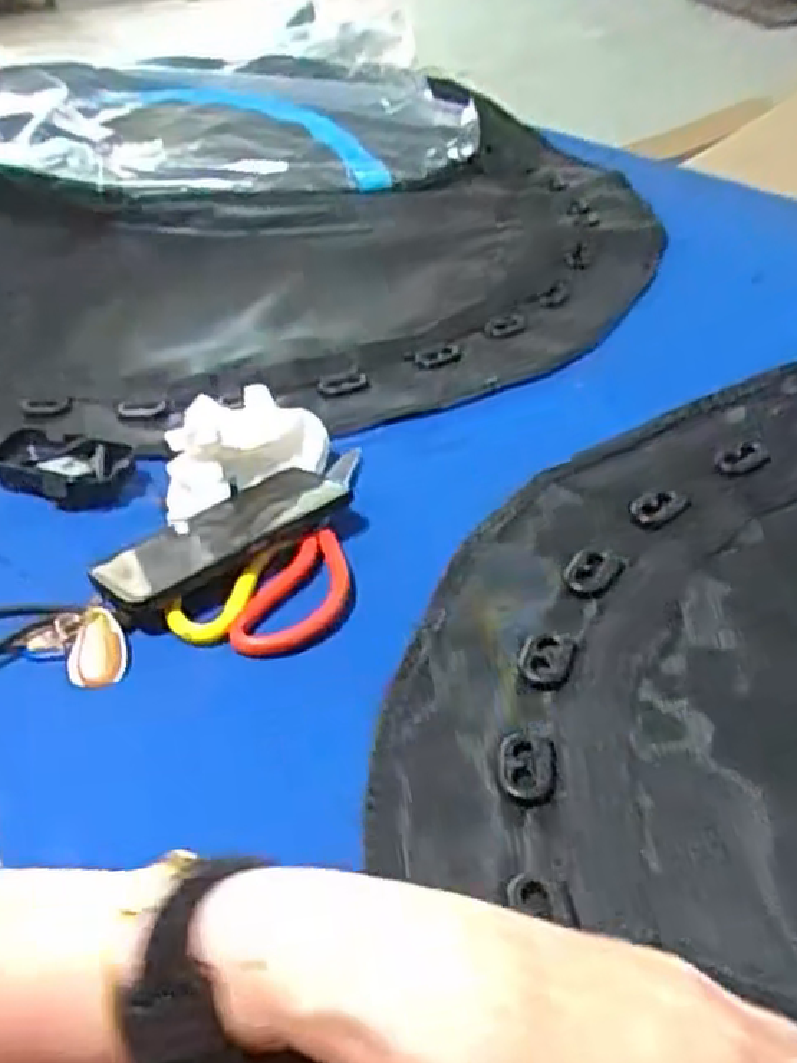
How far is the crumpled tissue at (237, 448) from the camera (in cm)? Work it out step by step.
Opposite edges: (165, 500), (327, 430)
Real size ≈ 12.3 cm
Size in pixels = √((327 − 165)² + (500 − 430)²) = 176 px
Focal length ≈ 1030 px
Distance = focal length × real size / size in pixels = 1030 × 12.3 / 176 = 72.0 cm
